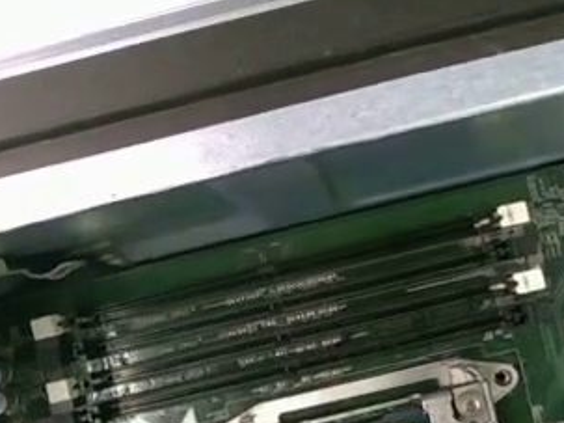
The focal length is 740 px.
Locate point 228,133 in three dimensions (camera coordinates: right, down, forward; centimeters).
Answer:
(-0.6, -0.9, 9.4)

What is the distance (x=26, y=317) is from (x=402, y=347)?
4.90 inches

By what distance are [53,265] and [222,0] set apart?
117mm

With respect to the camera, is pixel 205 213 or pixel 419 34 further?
pixel 205 213

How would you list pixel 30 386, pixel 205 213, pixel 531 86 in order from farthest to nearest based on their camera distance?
pixel 30 386
pixel 205 213
pixel 531 86

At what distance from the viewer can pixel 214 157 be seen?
0.094 m

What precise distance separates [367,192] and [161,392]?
0.095 meters

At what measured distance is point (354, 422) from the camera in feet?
0.748

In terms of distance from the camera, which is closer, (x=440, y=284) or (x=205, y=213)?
(x=205, y=213)

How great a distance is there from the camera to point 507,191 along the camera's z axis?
234 millimetres

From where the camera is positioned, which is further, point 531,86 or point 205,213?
point 205,213

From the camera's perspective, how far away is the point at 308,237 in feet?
0.786

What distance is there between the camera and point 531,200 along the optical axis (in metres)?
0.234

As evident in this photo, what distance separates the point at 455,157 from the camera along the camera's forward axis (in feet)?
0.618

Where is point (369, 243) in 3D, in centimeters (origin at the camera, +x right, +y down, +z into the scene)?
(2.8, 1.0, 23.7)

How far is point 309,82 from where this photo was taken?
9.3 centimetres

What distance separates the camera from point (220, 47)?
0.308 feet

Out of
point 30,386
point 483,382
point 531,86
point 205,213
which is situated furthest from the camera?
point 30,386

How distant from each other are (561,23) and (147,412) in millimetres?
191

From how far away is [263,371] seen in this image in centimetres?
23.7

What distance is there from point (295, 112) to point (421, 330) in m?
0.153

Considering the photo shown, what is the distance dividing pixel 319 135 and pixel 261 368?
0.157 meters

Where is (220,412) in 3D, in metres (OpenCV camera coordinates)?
(-0.020, 0.066, 0.238)
